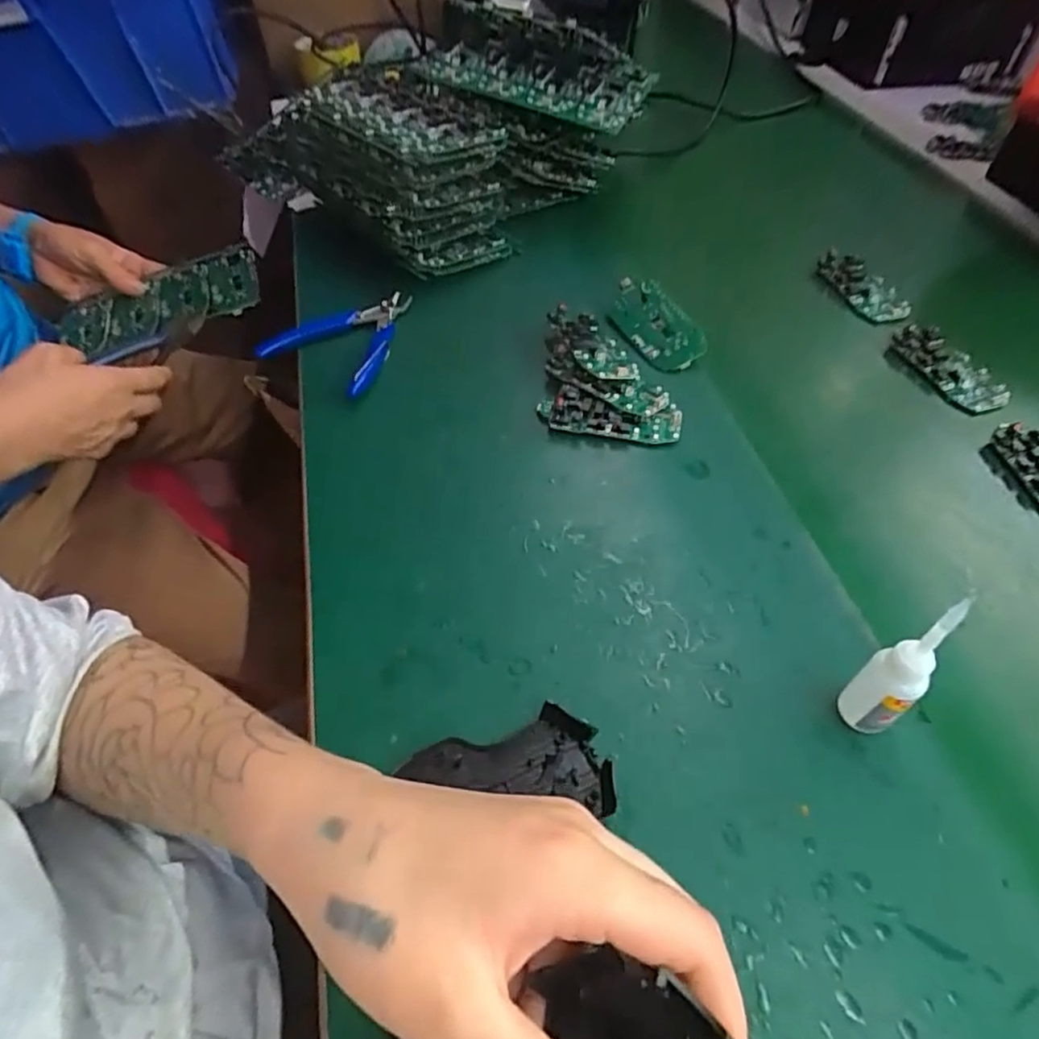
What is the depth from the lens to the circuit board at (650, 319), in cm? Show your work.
Opposite edges: (621, 279), (700, 358)
Physical span parallel to the image plane ≈ 8.9 cm
Span in pixels = sqrt((700 - 621)^2 + (358 - 279)^2) = 112 px
Focal length ≈ 640 px
Distance = focal length * physical span / span in pixels = 640 * 8.9 / 112 = 50.9 cm
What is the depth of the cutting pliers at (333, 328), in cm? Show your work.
Opposite edges: (261, 343), (367, 391)
Physical span parallel to the image plane ≈ 9.3 cm
Span in pixels = sqrt((367 - 261)^2 + (391 - 343)^2) = 116 px
Distance = focal length * physical span / span in pixels = 640 * 9.3 / 116 = 51.3 cm
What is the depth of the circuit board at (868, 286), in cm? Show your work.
Opposite edges: (823, 253), (901, 321)
Physical span parallel to the image plane ≈ 9.1 cm
Span in pixels = sqrt((901 - 823)^2 + (321 - 253)^2) = 103 px
Distance = focal length * physical span / span in pixels = 640 * 9.1 / 103 = 56.5 cm
